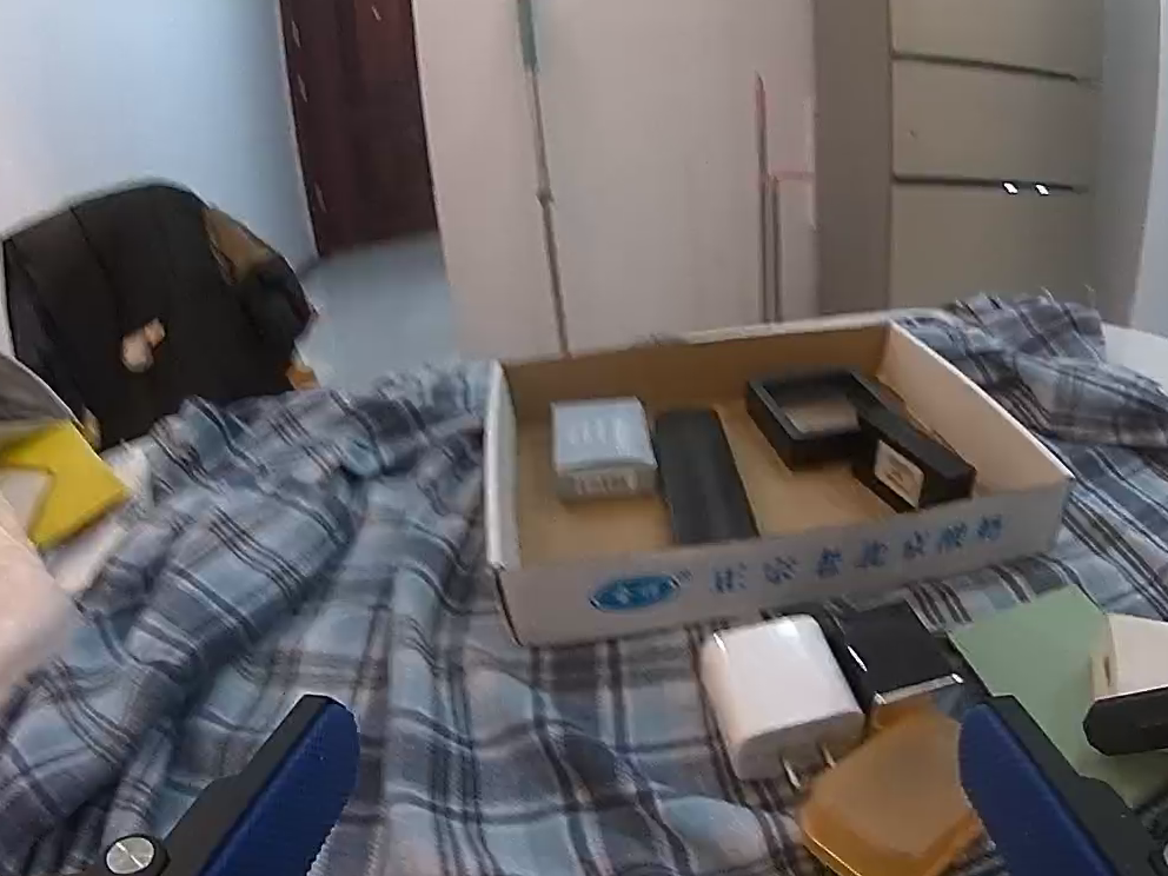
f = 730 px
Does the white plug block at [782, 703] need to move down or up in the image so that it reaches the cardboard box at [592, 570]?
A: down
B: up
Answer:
B
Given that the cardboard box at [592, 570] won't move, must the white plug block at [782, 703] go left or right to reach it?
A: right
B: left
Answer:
B
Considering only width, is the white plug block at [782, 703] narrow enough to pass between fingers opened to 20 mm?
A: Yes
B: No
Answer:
B
